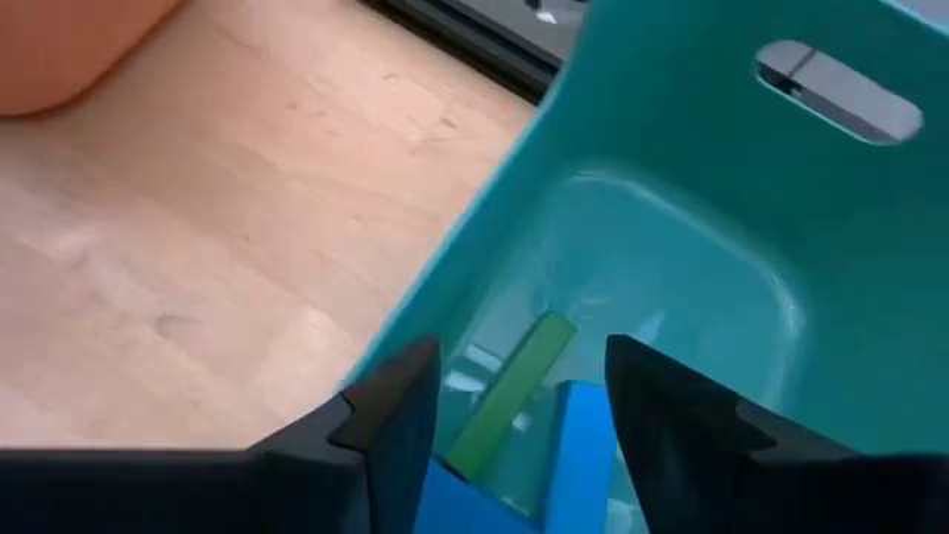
vertical offset of the green block at pixel <510, 393> from the tool axis in the end effector's frame, in cm? A rough figure will do. Return JSON. Positive means up.
Answer:
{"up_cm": -7}
The teal bin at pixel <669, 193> sideways from the fingers: how far, in cm? A rough figure will do. Return JSON. Positive means right.
Answer:
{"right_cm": 9}
What is the remaining forward travel for the fingers to reach the green block at pixel <510, 393>, in cm? A rough figure will do. Return JSON.
Answer:
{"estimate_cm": 8}
Distance and direction, both horizontal and vertical, from the gripper's aim to the blue block at pixel <584, 444>, in cm? A rough figure will do. Return JSON. Use signs: + is right and up.
Answer:
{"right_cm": 3, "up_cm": -8}
How far ahead of the fingertips, in the direction they point, is the blue block at pixel <584, 444>, in cm? A rough figure will do. Return JSON.
Answer:
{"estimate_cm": 6}
Determine the axial distance between the fingertips and the teal bin. Give it in cm. A rough figure will do. Return JSON.
Answer:
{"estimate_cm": 15}
